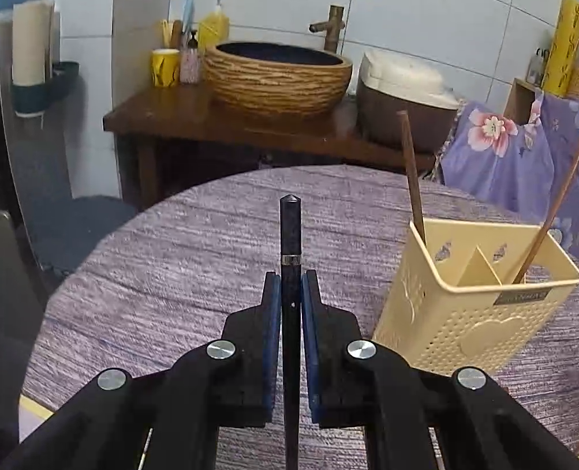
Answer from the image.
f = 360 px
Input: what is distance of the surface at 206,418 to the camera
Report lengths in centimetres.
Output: 6.1 cm
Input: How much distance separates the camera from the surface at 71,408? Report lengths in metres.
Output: 0.057 m
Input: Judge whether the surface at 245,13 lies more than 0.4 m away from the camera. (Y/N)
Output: Y
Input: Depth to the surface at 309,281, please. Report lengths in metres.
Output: 0.115 m
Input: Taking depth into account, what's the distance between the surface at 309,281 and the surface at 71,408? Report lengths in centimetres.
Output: 8.0 cm
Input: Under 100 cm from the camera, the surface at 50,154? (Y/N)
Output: Y
